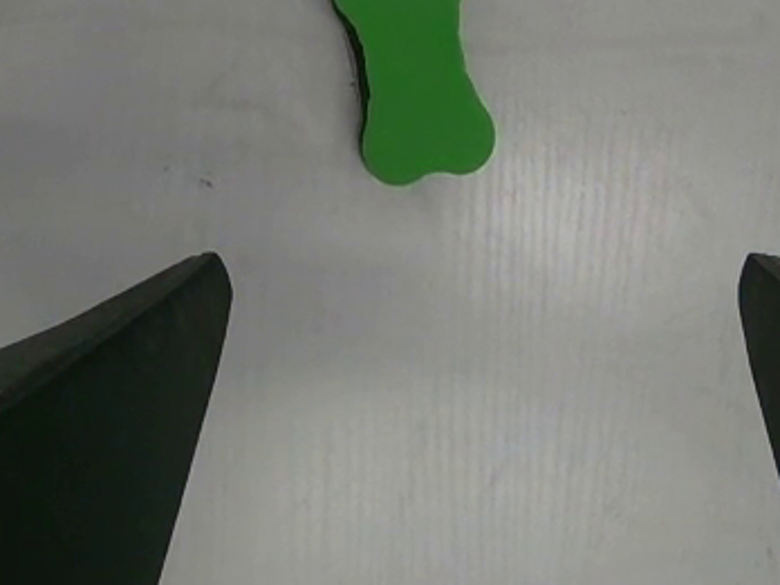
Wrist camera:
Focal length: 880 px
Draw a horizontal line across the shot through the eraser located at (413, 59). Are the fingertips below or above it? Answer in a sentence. In the shot, the fingertips are below the eraser located at (413, 59).
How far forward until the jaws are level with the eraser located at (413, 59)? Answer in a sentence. Moving straight along its axis, the tool tip reaches the level of the eraser located at (413, 59) after 11.0 cm.
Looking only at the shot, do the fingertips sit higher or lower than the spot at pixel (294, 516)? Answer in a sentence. In the shot, the fingertips appear higher than the spot at pixel (294, 516).
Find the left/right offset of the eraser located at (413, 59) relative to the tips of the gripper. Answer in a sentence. In the left-right direction, the eraser located at (413, 59) is displaced from the claw by 2.2 cm to the left.
